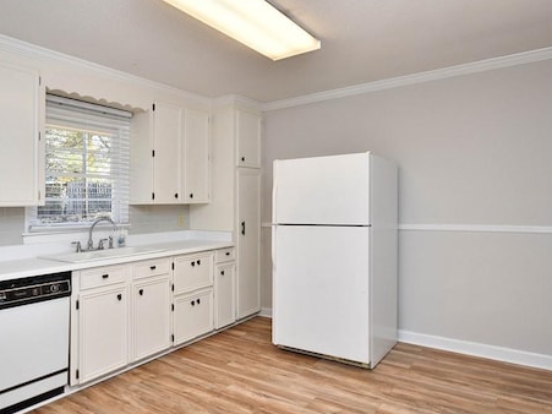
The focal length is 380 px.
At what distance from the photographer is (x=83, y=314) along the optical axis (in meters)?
2.73

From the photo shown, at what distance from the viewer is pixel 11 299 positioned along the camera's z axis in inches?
92.4

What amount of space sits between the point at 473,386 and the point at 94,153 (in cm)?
363

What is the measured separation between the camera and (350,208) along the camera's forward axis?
3.12 m

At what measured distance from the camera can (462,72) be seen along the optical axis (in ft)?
11.1

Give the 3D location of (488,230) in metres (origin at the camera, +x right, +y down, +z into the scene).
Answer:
(1.81, 0.20, 3.31)

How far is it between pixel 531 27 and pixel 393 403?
8.91 feet

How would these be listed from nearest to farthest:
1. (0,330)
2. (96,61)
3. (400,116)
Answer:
1. (0,330)
2. (96,61)
3. (400,116)

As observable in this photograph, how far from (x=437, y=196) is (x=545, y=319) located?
1.25m

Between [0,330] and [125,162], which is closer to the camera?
[0,330]

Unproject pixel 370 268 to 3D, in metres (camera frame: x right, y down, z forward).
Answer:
(0.74, 0.48, 3.06)

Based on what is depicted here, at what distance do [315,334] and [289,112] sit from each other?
2.46 metres

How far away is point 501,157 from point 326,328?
2.06 metres

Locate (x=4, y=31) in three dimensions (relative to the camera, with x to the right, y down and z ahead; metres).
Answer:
(-1.81, -1.17, 2.47)

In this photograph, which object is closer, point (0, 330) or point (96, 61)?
point (0, 330)

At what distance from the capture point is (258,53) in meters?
2.95

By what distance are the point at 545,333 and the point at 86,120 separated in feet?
13.9

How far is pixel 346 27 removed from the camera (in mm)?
2575

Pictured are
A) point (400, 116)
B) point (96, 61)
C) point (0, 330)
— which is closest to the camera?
point (0, 330)

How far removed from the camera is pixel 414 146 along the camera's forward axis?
364 centimetres

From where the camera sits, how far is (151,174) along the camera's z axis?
3.62 meters

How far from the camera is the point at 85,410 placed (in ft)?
8.18

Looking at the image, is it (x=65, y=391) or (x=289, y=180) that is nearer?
(x=65, y=391)
